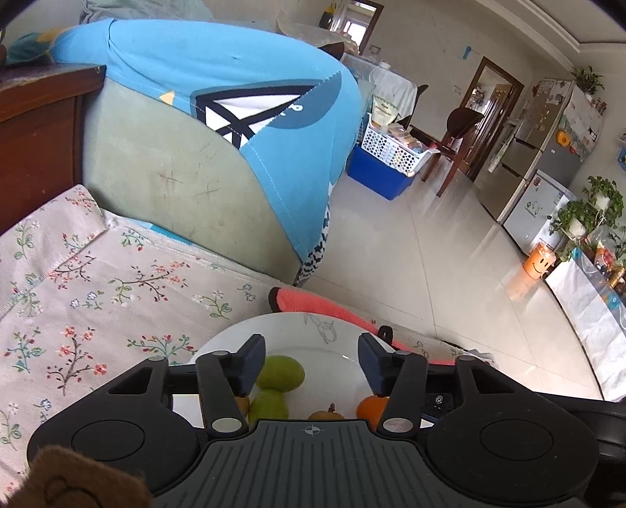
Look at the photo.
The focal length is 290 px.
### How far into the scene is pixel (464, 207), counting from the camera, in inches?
Approx. 95.0 inches.

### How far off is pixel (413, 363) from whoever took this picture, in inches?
Approx. 3.7 inches.

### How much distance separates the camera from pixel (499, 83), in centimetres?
Approx. 339.5 centimetres.

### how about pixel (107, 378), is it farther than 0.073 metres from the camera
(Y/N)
Y.

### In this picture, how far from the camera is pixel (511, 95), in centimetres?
Approx. 331.1 centimetres.

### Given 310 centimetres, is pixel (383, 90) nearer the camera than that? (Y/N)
Y.

